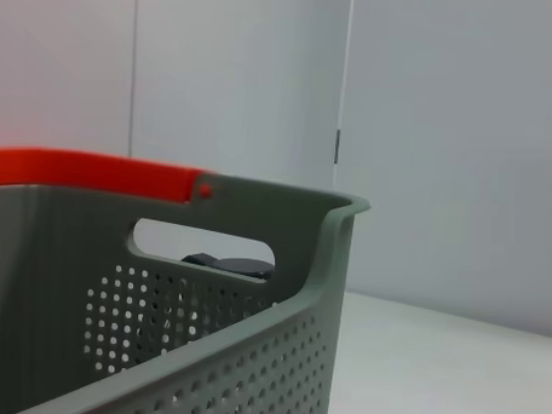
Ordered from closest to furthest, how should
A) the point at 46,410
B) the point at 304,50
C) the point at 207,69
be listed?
the point at 46,410, the point at 207,69, the point at 304,50

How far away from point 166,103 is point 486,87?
1.336ft

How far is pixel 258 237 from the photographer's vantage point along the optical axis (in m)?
0.453

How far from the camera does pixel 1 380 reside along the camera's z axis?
499mm

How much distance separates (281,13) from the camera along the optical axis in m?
0.767

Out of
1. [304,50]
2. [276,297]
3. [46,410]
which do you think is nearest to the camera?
[46,410]

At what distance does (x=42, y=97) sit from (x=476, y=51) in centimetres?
52.6

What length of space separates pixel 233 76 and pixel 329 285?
39.7cm

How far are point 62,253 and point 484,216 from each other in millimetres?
539

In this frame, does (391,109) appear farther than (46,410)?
Yes

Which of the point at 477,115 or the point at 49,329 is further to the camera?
the point at 477,115

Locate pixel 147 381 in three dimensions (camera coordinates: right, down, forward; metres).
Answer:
(-0.040, 0.054, 0.228)

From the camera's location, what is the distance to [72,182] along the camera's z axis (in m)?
0.509

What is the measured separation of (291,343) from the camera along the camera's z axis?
33.5 cm

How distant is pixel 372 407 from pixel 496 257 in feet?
1.138

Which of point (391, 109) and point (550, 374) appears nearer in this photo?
point (550, 374)

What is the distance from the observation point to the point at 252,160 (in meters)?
0.766

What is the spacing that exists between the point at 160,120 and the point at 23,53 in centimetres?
14.8

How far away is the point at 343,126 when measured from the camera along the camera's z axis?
3.061ft

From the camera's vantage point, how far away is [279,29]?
768mm

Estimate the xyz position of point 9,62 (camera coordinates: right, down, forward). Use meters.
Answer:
(-0.172, -0.093, 0.491)

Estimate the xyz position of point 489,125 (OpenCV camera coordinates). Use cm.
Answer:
(25.0, -9.6, 85.9)

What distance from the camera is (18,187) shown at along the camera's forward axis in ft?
1.620
